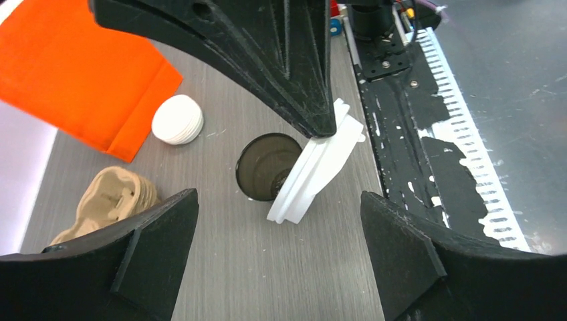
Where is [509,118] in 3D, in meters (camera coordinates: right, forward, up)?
(0.288, 0.362, 0.055)

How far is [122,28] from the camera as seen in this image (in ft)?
0.436

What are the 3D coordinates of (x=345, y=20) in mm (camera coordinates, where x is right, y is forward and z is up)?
(113, 522, 258)

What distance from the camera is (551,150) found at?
0.333 m

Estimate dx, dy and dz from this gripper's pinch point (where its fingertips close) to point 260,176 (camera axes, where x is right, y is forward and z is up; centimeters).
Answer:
(-2.9, 24.9, -0.1)

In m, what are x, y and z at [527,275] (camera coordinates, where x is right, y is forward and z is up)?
(0.042, 0.049, -0.019)

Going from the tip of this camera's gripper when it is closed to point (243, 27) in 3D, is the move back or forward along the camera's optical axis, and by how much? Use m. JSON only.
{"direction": "back", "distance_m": 0.025}

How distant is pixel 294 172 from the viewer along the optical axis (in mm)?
158

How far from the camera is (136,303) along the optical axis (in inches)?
3.44

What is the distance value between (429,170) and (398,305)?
1.022ft

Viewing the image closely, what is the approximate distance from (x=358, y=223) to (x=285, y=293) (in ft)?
0.428

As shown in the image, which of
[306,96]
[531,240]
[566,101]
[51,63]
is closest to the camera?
[306,96]

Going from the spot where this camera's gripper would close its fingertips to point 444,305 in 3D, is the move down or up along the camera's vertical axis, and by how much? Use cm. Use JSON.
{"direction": "down", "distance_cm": 1.9}

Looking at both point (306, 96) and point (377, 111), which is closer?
point (306, 96)

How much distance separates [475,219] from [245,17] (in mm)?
341

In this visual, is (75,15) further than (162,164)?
No

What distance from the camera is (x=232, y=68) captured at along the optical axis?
0.139 meters

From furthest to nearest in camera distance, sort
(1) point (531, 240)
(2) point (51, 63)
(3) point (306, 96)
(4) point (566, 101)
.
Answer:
(2) point (51, 63)
(4) point (566, 101)
(1) point (531, 240)
(3) point (306, 96)

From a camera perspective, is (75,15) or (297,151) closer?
(297,151)

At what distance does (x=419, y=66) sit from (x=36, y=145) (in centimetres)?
83.3

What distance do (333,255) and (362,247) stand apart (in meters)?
0.038

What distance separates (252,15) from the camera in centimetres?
12.7

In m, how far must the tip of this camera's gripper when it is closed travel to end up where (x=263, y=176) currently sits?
0.257

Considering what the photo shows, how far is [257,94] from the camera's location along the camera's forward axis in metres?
0.144

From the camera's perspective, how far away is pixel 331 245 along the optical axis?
0.378 meters

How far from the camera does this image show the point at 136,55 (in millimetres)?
514
